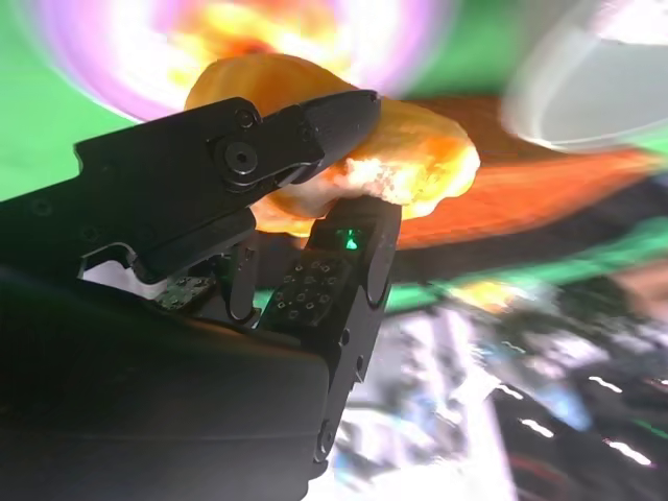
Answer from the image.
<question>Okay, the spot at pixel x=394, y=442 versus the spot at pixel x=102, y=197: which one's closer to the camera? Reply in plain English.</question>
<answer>Looks like the spot at pixel x=102, y=197.</answer>
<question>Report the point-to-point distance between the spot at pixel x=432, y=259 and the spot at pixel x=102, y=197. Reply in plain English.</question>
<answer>~0.93 m</answer>
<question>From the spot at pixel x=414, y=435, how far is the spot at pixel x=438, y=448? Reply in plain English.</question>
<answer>0.11 m or so.</answer>
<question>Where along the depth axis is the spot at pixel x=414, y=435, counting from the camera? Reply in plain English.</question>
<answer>Estimated at 1.67 m.</answer>
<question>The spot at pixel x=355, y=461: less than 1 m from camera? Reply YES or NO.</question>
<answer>NO</answer>
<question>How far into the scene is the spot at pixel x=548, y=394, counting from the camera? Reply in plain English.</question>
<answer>The depth is 1.40 m.</answer>
